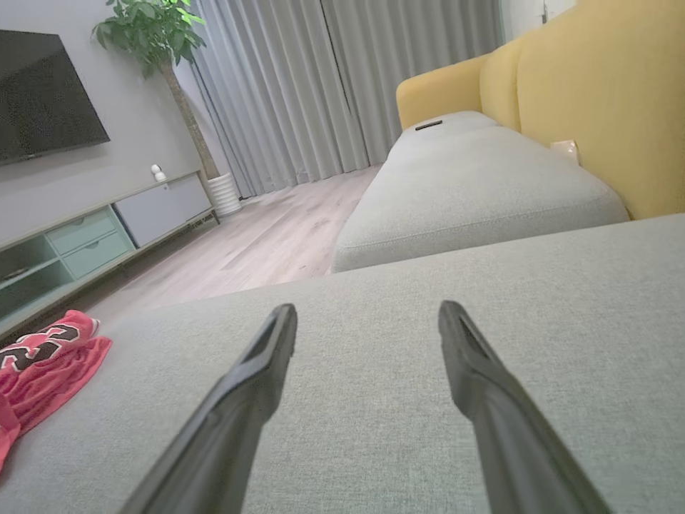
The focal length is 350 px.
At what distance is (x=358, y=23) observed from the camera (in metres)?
3.390

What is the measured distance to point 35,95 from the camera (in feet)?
7.564

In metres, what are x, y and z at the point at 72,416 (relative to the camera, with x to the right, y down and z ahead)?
(-0.282, 0.166, 0.361)

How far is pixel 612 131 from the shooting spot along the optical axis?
644 mm

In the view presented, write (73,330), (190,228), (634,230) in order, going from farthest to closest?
(190,228) → (73,330) → (634,230)

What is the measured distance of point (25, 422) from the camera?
37.6cm

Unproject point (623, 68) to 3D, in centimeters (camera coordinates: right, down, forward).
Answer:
(47.6, -32.2, 58.0)

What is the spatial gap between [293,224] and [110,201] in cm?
114.9

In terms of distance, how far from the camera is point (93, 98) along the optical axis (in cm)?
278.1

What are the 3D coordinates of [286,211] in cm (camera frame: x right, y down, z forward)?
(-45.3, -36.3, 293.7)

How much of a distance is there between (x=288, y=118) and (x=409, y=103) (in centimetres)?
157.0

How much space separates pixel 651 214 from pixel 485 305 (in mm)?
469

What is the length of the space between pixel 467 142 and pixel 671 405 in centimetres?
118.8

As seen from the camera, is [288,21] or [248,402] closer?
[248,402]

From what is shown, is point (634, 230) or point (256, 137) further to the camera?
point (256, 137)

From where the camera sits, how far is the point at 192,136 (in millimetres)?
3483

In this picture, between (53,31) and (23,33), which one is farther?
(53,31)

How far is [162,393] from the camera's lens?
343 mm

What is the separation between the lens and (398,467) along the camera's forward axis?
19.7cm

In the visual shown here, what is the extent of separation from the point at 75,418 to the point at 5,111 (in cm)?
263.8

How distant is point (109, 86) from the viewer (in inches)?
115.98

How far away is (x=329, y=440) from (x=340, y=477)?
0.029 meters

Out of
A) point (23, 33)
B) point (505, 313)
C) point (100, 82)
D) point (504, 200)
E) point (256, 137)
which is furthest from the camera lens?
point (256, 137)
